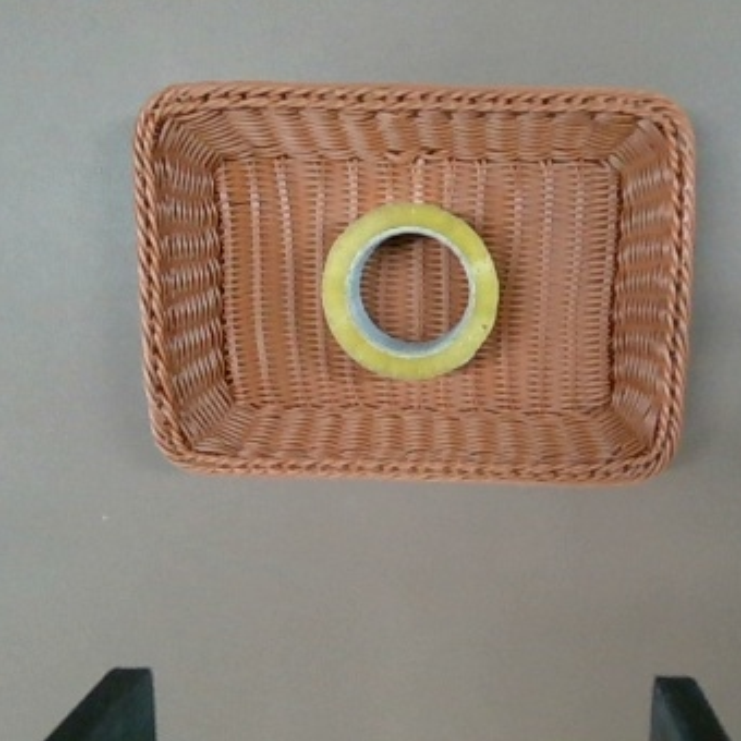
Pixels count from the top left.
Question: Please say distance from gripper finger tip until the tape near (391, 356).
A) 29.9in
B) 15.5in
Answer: B

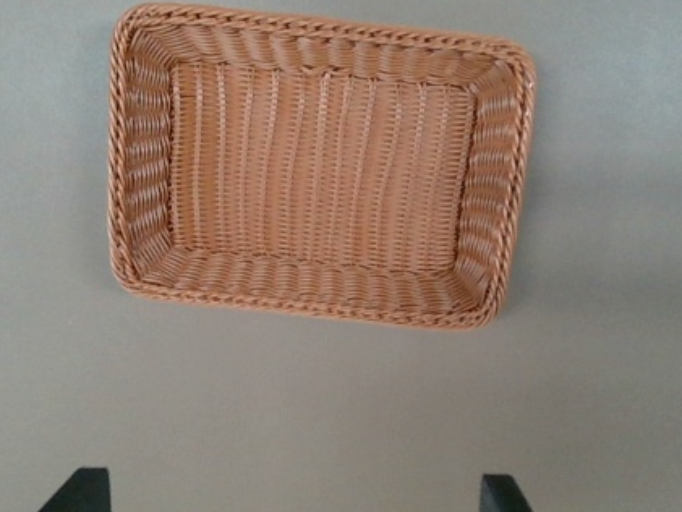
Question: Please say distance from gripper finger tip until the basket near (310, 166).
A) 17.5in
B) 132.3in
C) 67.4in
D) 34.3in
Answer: A

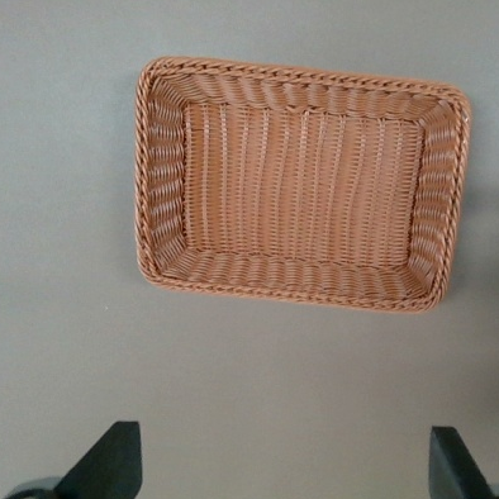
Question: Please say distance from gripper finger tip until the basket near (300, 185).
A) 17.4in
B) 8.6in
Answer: A

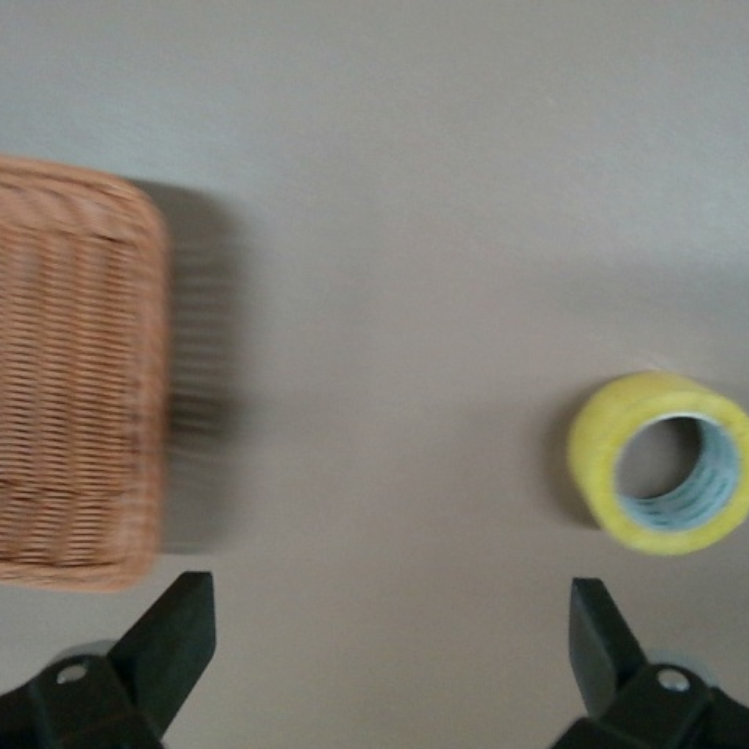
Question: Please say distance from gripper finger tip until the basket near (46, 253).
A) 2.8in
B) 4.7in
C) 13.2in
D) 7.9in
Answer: C

